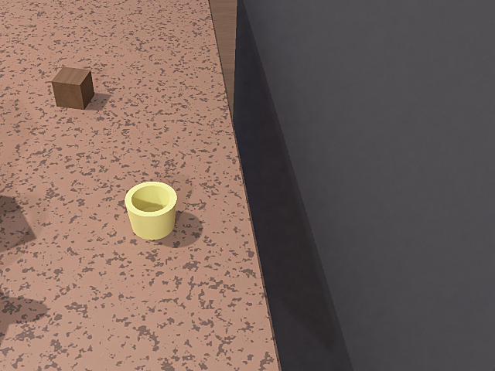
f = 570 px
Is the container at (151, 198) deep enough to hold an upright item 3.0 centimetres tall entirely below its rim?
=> No
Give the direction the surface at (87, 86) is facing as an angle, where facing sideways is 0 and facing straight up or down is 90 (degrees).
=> 0 deg
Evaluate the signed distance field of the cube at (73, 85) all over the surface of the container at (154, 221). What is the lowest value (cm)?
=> 15.0 centimetres
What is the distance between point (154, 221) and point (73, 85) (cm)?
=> 18.9 centimetres
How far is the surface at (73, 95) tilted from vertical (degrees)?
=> 0 deg
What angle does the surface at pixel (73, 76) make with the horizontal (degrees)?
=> 0 deg
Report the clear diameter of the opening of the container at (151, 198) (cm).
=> 2.8 centimetres
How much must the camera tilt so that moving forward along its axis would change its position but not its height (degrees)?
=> 42 deg
